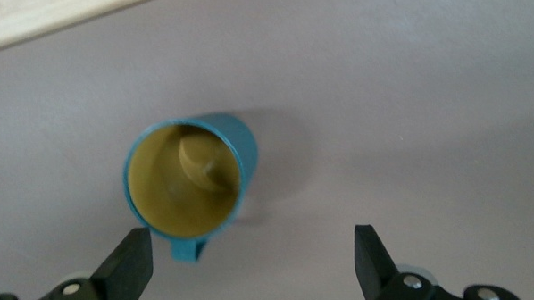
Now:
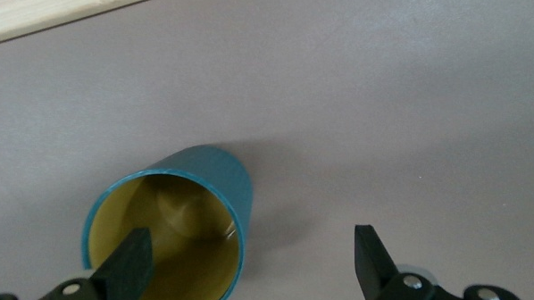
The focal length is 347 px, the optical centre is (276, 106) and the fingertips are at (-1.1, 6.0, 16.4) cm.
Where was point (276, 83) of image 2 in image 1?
[276, 60]
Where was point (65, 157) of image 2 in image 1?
[105, 125]
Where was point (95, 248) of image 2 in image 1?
[134, 188]
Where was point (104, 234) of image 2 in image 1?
[140, 178]
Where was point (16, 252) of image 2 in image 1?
[69, 202]
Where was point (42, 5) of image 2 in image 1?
[85, 0]
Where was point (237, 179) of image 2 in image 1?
[245, 141]
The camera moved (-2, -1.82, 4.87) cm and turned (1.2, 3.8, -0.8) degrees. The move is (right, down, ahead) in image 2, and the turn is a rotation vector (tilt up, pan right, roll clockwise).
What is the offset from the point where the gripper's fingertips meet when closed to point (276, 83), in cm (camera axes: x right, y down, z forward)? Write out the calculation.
Match in image 1: (276, 60)
Lens distortion: small
Without the rotation = (276, 60) rotated by (-1.2, -3.8, 0.8) degrees = (254, 67)
Parallax in x = 254 − 276 = -22 px
Pixels from centre = 254 − 276 = -22 px
Depth = (focal length × move right − pixels from centre × move ahead) ÷ parallax = (347 × (-2) − (-22) × 4.87) ÷ (-22) = (-694 − (-107.14)) ÷ (-22) = -586.86 ÷ (-22) = 26.7 cm
Right of the camera = (x − centre x) × depth ÷ focal length = (276 − 276) × 26.7 ÷ 347 = 0.0 cm
Down from the camera = (y − centre y) × depth ÷ focal length = (83 − 106) × 26.7 ÷ 347 = -1.8 cm
Offset = (right, down, depth) − fingertips = (0.0, -1.8, 26.7) − (-1.1, 6.0, 16.4) = (1.1, -7.8, 10.3) cm
Between the fingers? no
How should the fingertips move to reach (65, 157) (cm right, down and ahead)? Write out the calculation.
Match in image 1: (105, 125)
Lens distortion: small
Without the rotation = (105, 125) rotated by (-1.2, -3.8, 0.8) degrees = (75, 130)
Parallax in y = 130 − 157 = -27 px
Pixels from centre = 130 − 106 = 24 px
Depth = (focal length × move down − pixels from centre × move ahead) ÷ parallax = (347 × (-1.82) − 24 × 4.87) ÷ (-27) = (-631.54 − 116.88) ÷ (-27) = -748.42 ÷ (-27) = 27.7 cm
Right of the camera ≈ -17.0 cm
Down from the camera ≈ 4.1 cm
Offset = (right, down, depth) − fingertips = (-17.0, 4.1, 27.7) − (-1.1, 6.0, 16.4) = (-15.9, -1.9, 11.3) cm
Between the fingers? no
